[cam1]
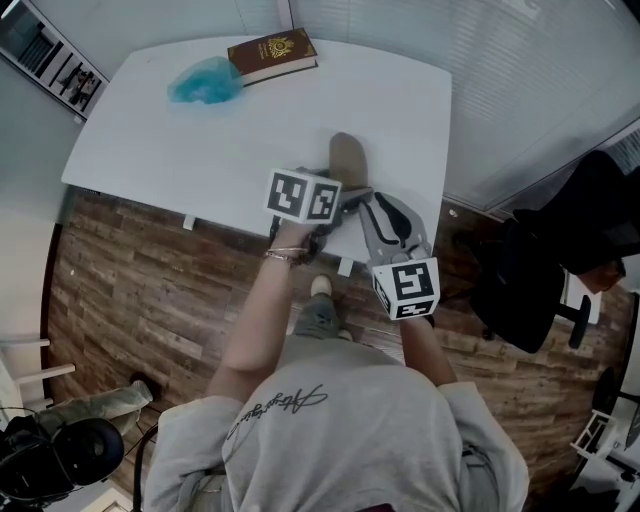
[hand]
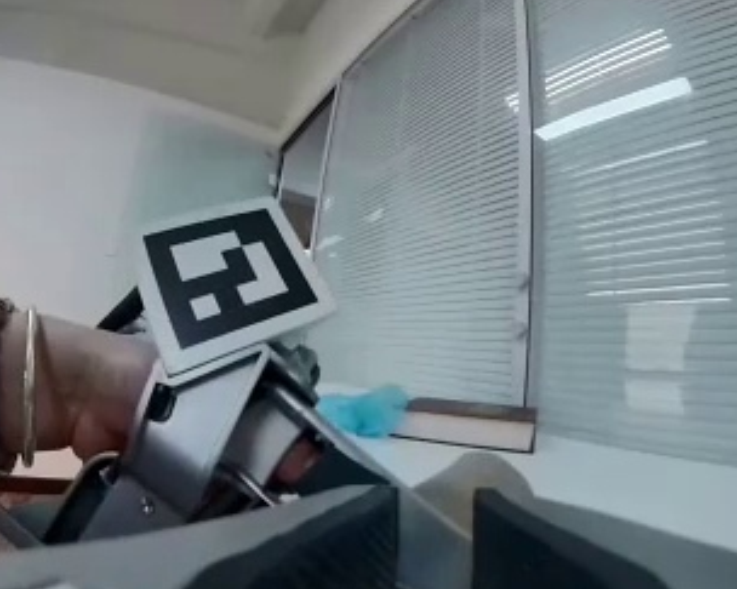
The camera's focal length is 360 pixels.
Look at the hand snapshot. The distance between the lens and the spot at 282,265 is 6 inches.
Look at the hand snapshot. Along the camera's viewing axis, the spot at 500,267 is 30 inches out.
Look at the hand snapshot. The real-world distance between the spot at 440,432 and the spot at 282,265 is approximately 18 inches.
